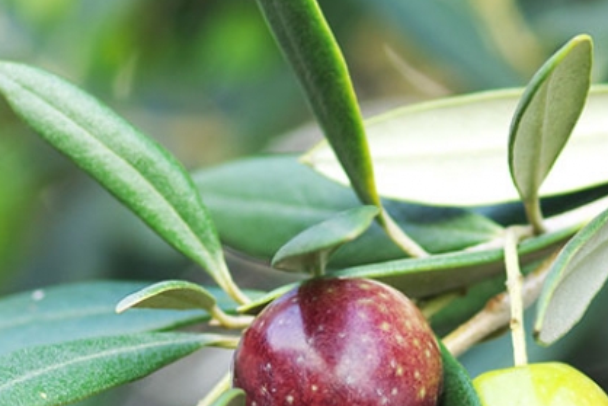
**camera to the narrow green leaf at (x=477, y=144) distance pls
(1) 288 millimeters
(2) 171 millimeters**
(2)

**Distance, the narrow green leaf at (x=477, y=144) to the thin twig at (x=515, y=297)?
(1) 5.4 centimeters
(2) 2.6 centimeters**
(2)

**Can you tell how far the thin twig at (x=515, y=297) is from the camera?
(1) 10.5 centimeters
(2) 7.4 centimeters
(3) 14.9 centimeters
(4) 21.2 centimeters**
(3)

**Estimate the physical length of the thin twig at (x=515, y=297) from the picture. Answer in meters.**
0.011 meters

